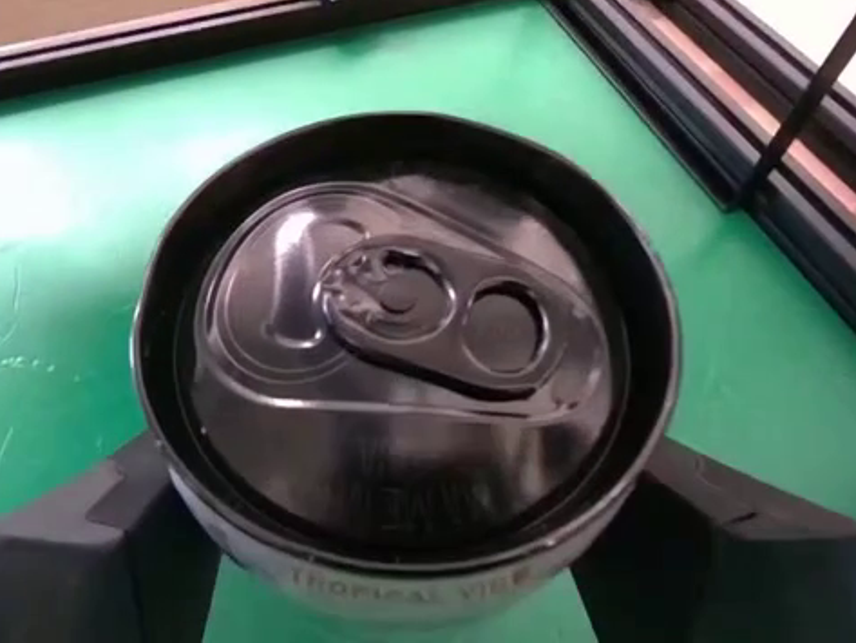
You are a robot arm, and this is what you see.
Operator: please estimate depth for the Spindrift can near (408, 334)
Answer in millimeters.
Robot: 66
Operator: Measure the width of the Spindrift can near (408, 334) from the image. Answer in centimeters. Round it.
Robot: 6
